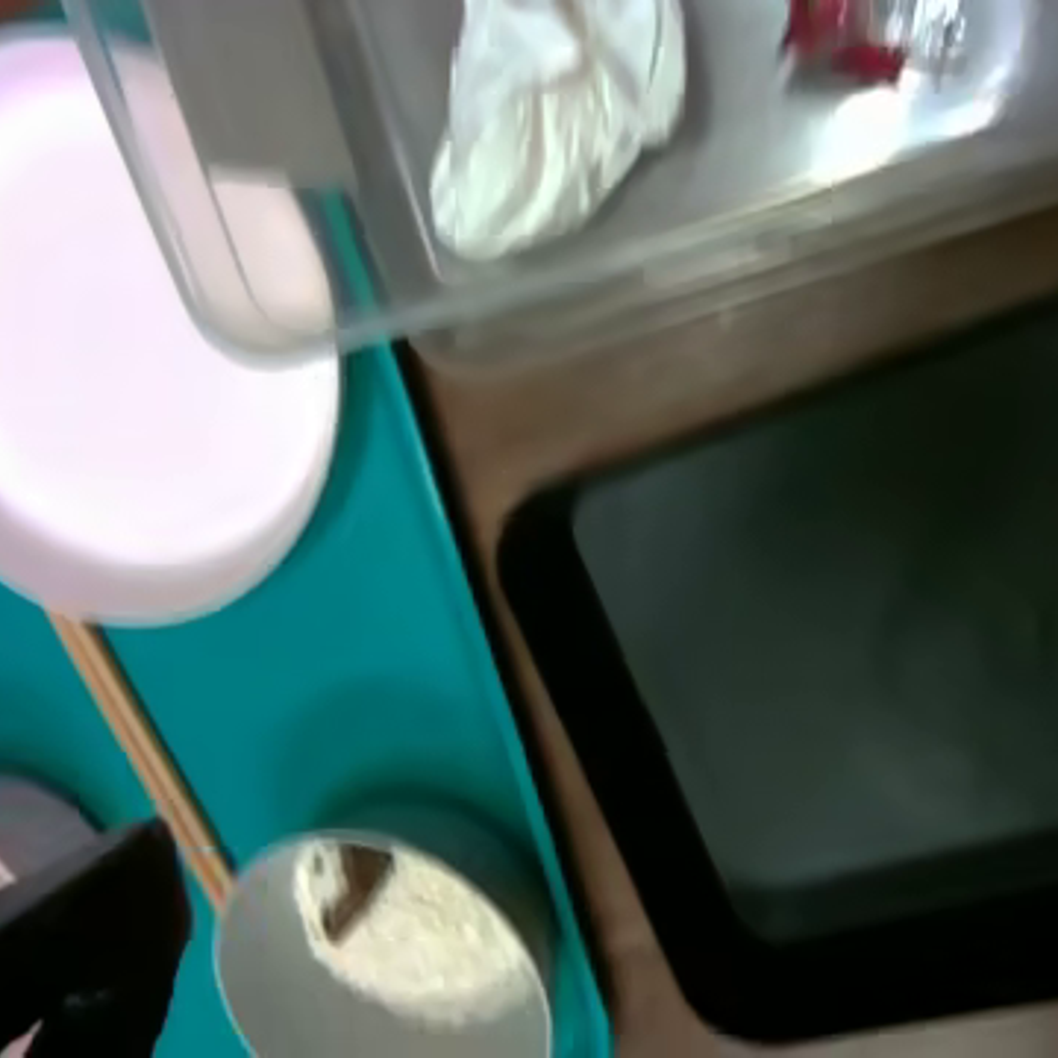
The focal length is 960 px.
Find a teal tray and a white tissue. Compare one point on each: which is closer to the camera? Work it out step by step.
Teal tray: at (321, 695), depth ≈ 34.1 cm
White tissue: at (568, 63), depth ≈ 22.7 cm
Depths: 22.7 < 34.1
Answer: white tissue
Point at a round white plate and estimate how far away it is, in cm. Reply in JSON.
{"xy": [110, 456], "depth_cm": 33.0}
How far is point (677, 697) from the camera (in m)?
0.31
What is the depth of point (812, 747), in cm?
30.2
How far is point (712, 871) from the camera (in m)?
0.32
